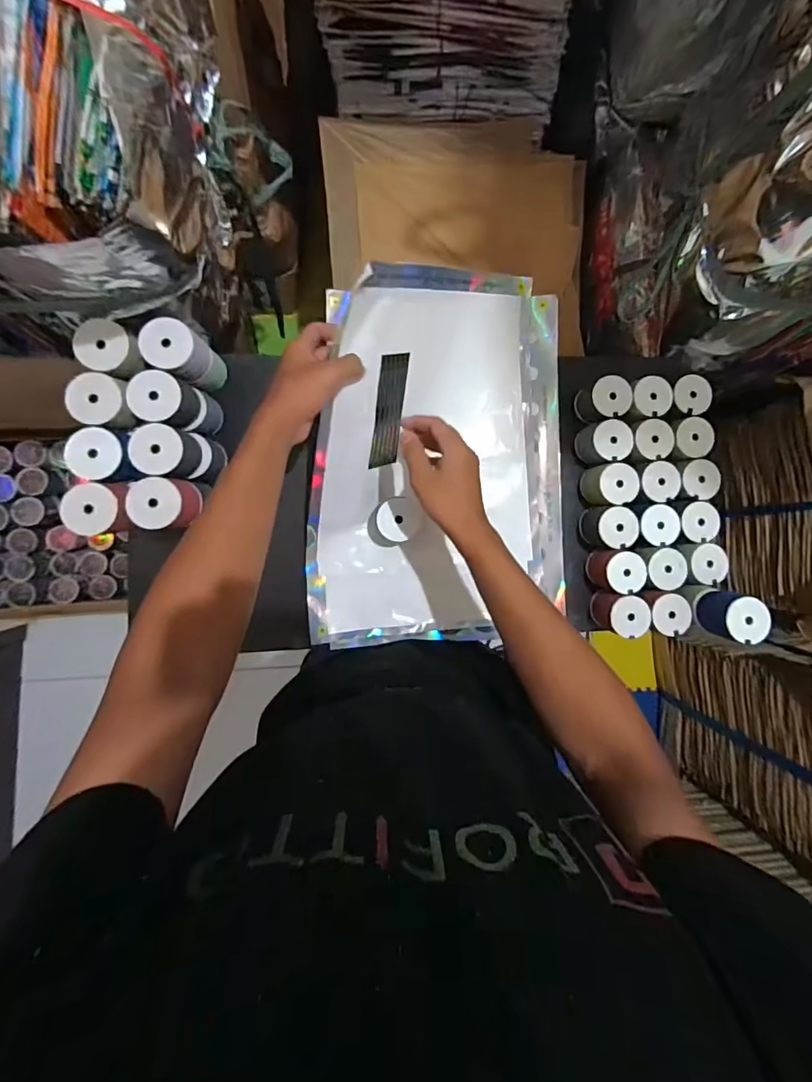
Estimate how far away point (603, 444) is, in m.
0.645
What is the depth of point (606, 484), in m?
0.642
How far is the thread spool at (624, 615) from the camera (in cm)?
66.3
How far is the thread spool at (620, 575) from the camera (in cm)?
66.4
